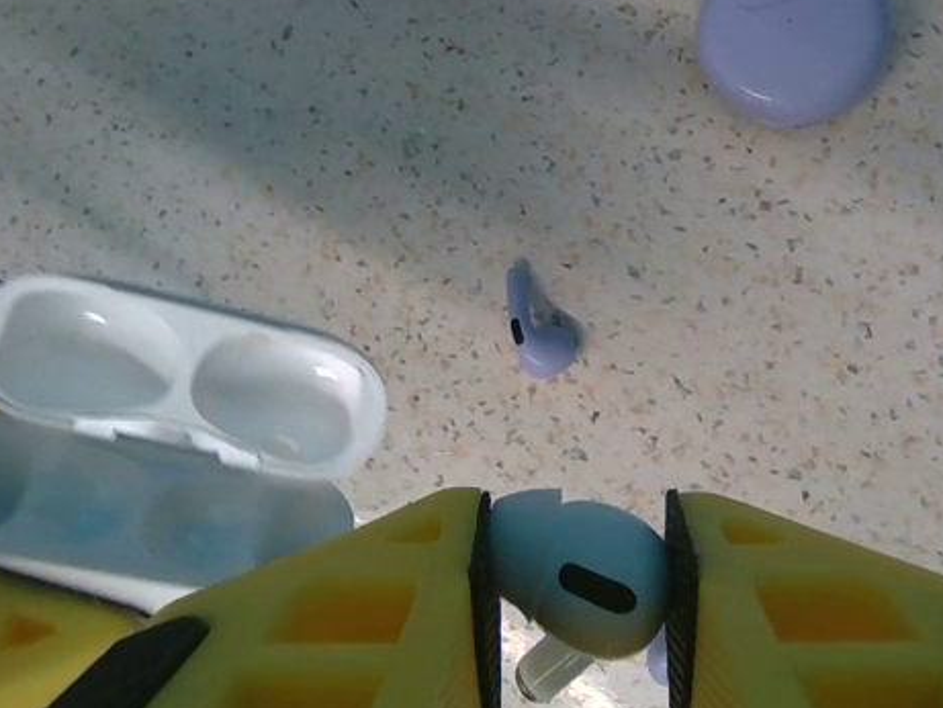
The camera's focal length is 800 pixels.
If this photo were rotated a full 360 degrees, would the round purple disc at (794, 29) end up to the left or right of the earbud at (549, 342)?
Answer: Right.
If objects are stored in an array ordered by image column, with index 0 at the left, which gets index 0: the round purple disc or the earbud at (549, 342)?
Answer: The earbud.
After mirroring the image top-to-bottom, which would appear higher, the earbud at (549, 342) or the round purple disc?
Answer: The earbud.
